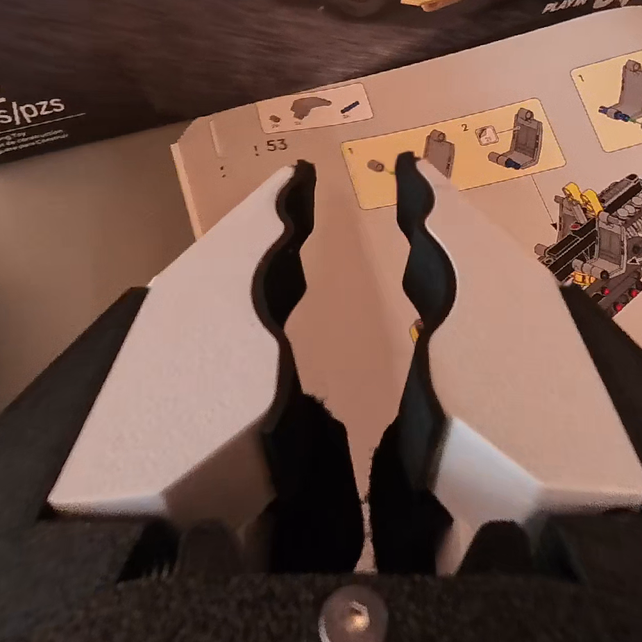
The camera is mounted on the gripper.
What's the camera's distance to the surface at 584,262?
About 23.4 cm.
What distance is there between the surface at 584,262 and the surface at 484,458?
About 19.4 cm.
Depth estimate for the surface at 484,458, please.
About 7.0 cm.
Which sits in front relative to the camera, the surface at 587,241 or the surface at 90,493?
The surface at 90,493.
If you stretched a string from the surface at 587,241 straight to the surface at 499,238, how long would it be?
About 15.8 cm.
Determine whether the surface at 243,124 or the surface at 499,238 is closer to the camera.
The surface at 499,238.
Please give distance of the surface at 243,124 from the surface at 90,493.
About 21.2 cm.
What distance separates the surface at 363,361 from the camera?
About 21.8 cm.
